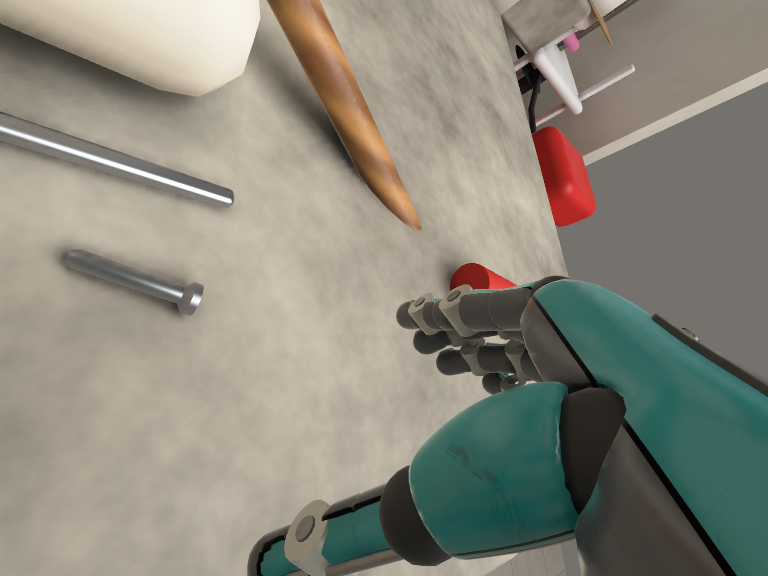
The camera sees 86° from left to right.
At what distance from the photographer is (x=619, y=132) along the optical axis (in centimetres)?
195.3

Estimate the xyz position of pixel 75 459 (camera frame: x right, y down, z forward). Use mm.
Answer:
(-158, 88, 213)

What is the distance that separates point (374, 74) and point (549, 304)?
56.0 cm

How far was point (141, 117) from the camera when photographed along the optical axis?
0.29m

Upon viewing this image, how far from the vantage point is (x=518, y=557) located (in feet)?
5.78

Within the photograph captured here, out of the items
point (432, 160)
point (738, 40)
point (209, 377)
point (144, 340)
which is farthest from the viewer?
point (738, 40)

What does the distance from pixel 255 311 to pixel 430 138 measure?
42.3 centimetres

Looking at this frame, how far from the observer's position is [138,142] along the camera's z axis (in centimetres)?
28.8

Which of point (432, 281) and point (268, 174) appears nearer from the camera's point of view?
point (268, 174)

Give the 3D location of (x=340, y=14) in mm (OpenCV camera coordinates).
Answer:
(-56, -353, 536)

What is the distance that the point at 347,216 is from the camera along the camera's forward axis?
0.43 meters

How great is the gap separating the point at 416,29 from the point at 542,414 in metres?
0.79

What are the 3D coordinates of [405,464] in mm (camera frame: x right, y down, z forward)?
(20, 163, 384)

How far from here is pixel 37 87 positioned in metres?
0.25

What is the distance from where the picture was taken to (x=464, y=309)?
0.11 m

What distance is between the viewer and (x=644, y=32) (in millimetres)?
1953

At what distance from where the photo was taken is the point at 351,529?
0.07 m

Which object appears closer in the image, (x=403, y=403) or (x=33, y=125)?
(x=33, y=125)

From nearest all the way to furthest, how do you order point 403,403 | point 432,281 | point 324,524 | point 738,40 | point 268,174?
point 324,524 < point 268,174 < point 403,403 < point 432,281 < point 738,40

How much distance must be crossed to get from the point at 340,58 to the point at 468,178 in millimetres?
354

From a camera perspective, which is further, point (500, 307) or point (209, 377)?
point (209, 377)

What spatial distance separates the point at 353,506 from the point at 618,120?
2349 millimetres

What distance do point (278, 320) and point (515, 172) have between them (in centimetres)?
69.7
